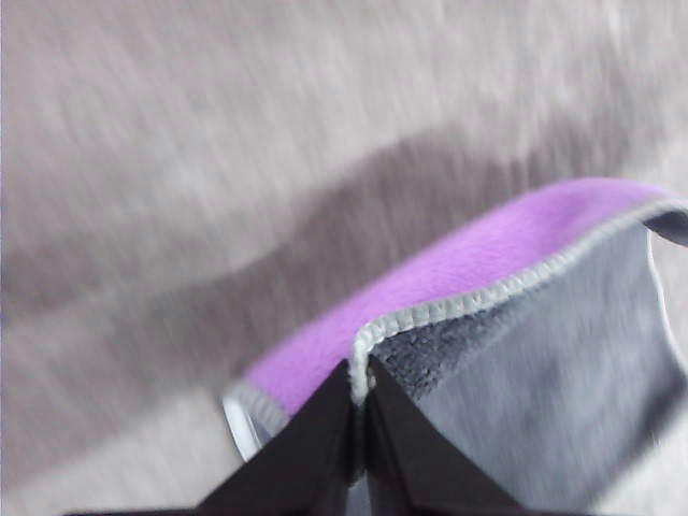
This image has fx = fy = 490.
measured depth of the spot at pixel (655,181) (centimetres) = 28.4
camera depth of the spot at pixel (95,374) (centimetres) = 12.4
the spot at pixel (95,209) distance to camera (centimetres) = 12.5
